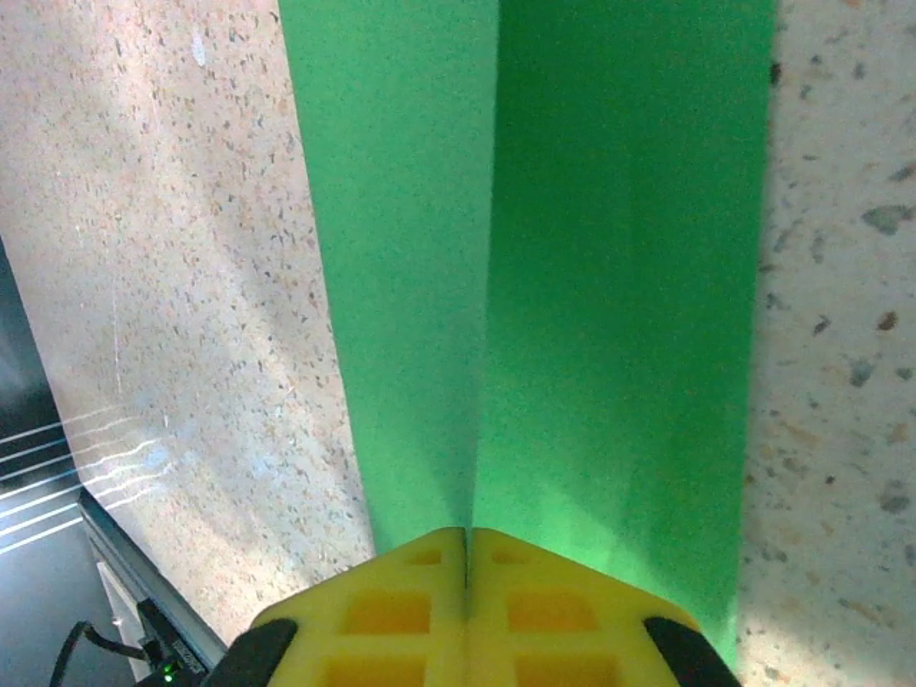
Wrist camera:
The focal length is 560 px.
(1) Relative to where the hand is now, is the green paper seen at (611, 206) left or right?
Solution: right
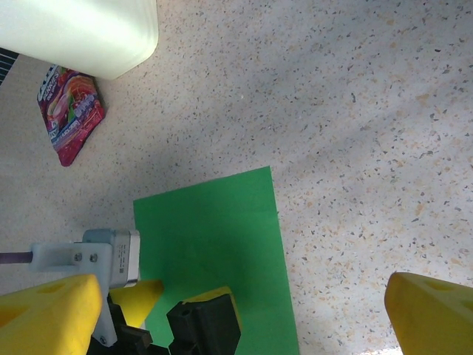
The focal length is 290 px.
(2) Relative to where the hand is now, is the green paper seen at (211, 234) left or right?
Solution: left
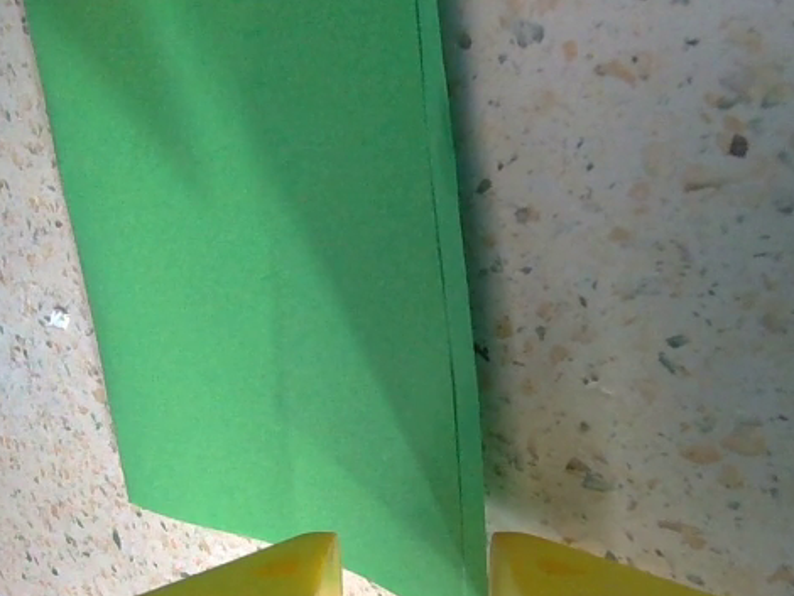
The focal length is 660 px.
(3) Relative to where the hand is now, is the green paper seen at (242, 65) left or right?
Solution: left
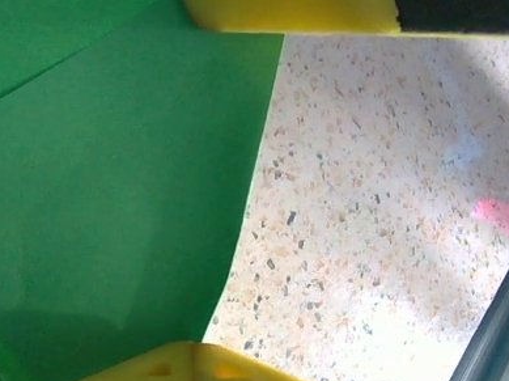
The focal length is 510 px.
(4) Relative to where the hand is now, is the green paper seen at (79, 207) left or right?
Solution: left
